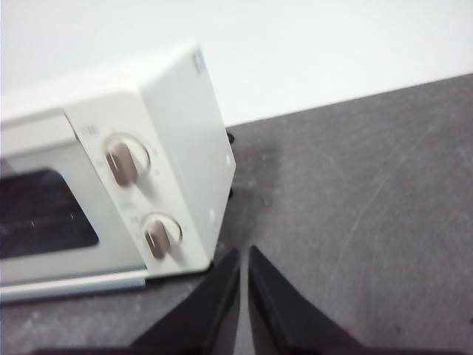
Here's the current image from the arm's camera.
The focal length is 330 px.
**Does the oven near (x=125, y=192) sit on the left-hand side of the gripper in this picture? Yes or no?**
Yes

